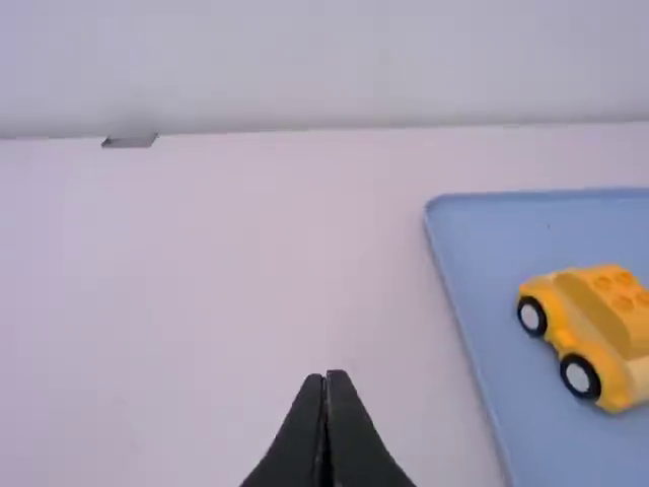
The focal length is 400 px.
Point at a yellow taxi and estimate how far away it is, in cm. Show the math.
Pixel: (597, 329)
Endpoints: (583, 268), (583, 398)
Size in pixels = 398 - 268 = 130 px
Real size ≈ 8.1 cm
Distance = focal length · real size / size in pixels = 400 · 8.1 / 130 = 24.9 cm
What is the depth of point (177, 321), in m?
0.30
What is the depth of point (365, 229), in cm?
37.9
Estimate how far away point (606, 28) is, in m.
0.48
